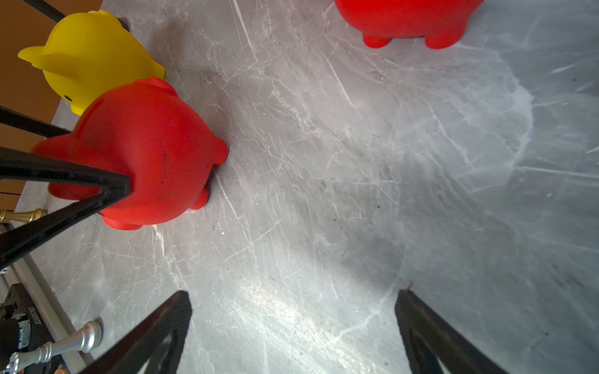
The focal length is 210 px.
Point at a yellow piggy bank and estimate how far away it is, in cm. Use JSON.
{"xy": [92, 57], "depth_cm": 23.5}
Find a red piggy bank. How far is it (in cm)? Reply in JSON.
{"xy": [140, 135], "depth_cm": 15.5}
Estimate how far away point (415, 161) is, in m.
0.156
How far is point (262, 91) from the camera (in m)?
0.228
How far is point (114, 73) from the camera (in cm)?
25.0
